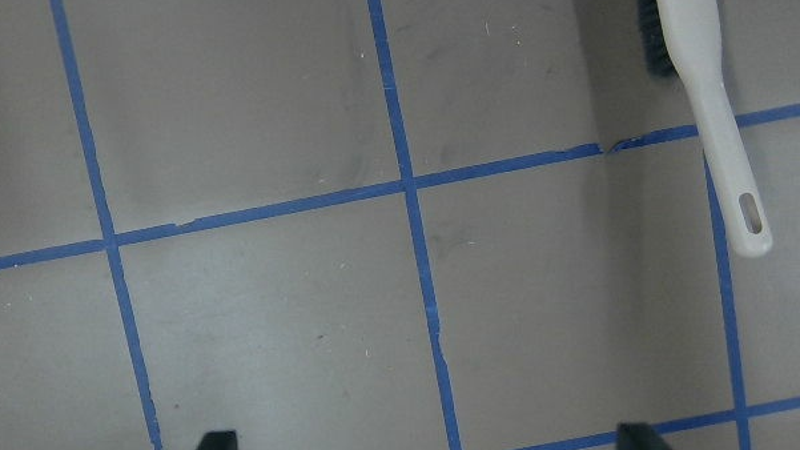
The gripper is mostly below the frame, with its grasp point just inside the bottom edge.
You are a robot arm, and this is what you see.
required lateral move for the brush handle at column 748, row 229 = right
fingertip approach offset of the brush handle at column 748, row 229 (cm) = 25.2
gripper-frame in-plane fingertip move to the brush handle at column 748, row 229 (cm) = right: 23.1, up: 2.5
